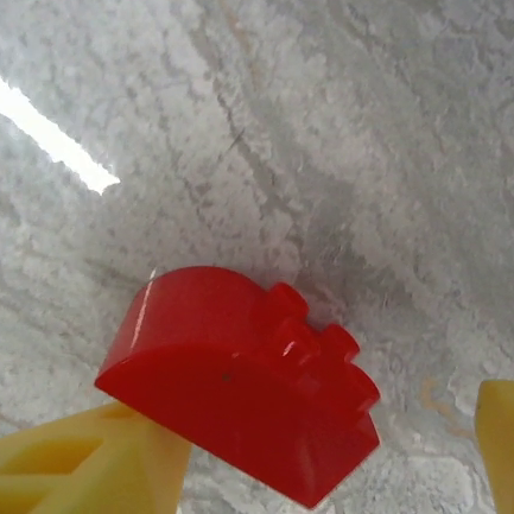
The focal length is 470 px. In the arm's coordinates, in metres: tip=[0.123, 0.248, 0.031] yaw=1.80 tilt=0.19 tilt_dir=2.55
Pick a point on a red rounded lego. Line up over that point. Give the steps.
Red rounded lego: at (245, 389)
Where the gripper would land: (333, 405)
Offset right in the image ≈ -0.016 m
Offset up in the image ≈ 0.013 m
Image right, in the arm's axes = (cos(yaw), sin(yaw)) = (cos(1.80), sin(1.80)) = (-0.227, 0.974)
Image up, in the arm's axes = (-sin(yaw), cos(yaw)) = (-0.974, -0.227)
Move = offset right × image right + offset up × image up = -0.016 × (-0.227, 0.974) + 0.013 × (-0.974, -0.227) = (-0.009, -0.019) m
New position = tip + move = (0.123, 0.248) + (-0.009, -0.019) = (0.114, 0.229) m
Length of the move = √((-0.009)² + (-0.019)²) = 0.021 m
Already lined up (within 0.02 m)? 0.021 ≥ 0.02, so no
